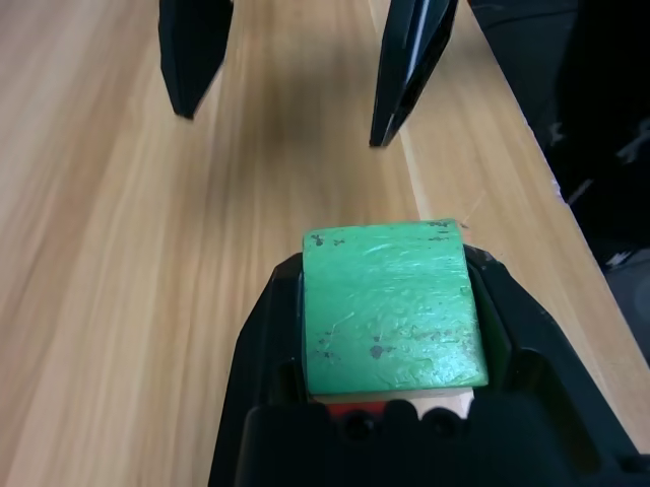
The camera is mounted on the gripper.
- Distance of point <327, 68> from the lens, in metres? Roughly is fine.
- 0.32 metres
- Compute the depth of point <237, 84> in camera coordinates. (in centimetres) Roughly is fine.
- 31 centimetres
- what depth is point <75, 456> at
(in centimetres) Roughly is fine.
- 19 centimetres
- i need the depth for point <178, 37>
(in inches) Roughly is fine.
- 6 inches
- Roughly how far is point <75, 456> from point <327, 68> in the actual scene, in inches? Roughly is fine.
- 12 inches
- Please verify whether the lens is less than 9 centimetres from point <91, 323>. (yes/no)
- No
